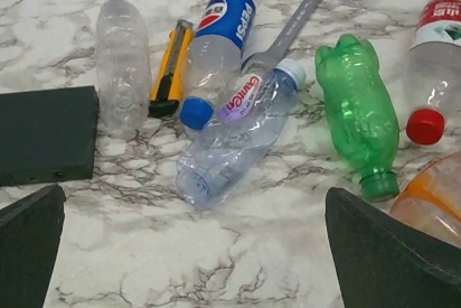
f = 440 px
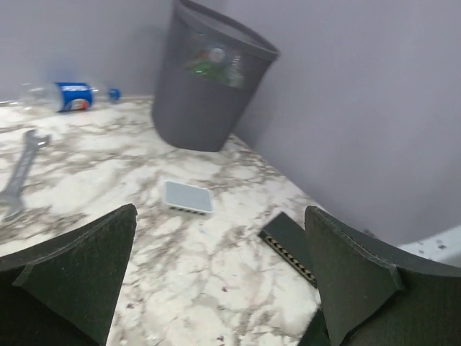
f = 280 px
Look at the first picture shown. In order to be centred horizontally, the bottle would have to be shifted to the left.
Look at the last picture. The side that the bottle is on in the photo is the left.
